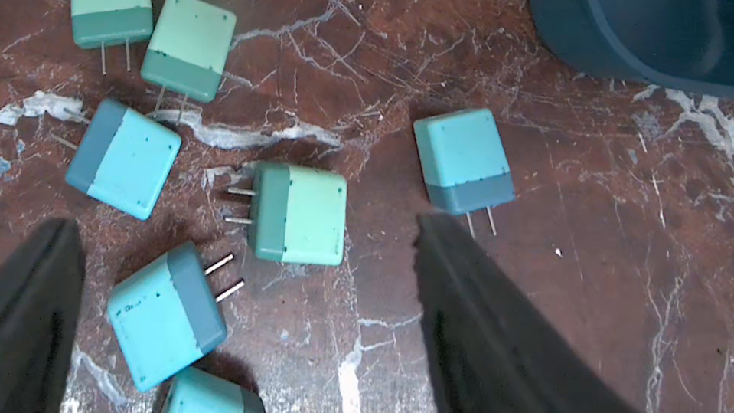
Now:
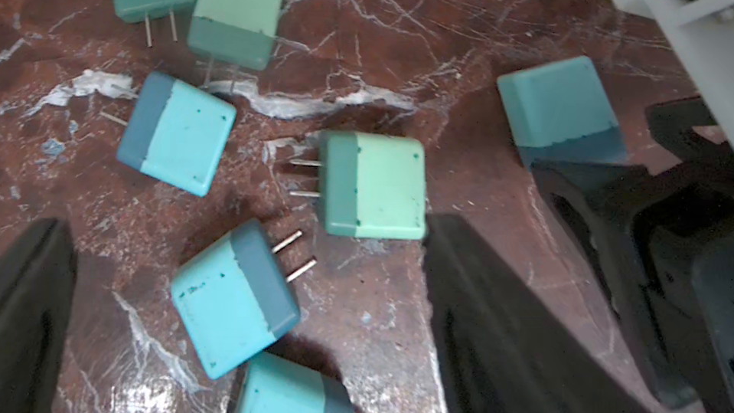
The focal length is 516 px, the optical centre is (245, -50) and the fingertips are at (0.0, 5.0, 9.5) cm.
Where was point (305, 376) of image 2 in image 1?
[226, 388]
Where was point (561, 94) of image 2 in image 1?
[465, 140]
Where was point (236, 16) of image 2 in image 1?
[188, 52]
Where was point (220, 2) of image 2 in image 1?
[174, 38]
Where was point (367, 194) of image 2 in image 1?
[295, 223]
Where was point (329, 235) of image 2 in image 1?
[257, 259]
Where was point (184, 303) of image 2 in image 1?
[120, 320]
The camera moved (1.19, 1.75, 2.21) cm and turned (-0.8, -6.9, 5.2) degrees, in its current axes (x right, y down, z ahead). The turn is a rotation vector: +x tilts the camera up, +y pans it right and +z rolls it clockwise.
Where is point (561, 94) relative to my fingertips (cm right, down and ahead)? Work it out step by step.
Same point in image 1: (465, 140)
Lens distortion: small, but non-square pixels can throw off triangulation
Estimated depth ≈ 24.5 cm
Right of the camera ≈ 15.0 cm
Down from the camera ≈ 6.4 cm
Offset = (right, down, depth) - fingertips = (15.0, 6.4, 24.5) - (0.0, 5.0, 9.5) = (15.0, 1.4, 15.0) cm
Would the fingertips close on that exact spot? no
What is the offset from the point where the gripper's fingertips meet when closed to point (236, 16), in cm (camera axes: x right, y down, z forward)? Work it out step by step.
Same point in image 1: (188, 52)
Lens distortion: small, but non-square pixels can throw off triangulation
Estimated depth ≈ 25.0 cm
Right of the camera ≈ -0.5 cm
Down from the camera ≈ 3.0 cm
Offset = (right, down, depth) - fingertips = (-0.5, 3.0, 25.0) - (0.0, 5.0, 9.5) = (-0.5, -2.0, 15.5) cm
Would the fingertips close on that exact spot? no
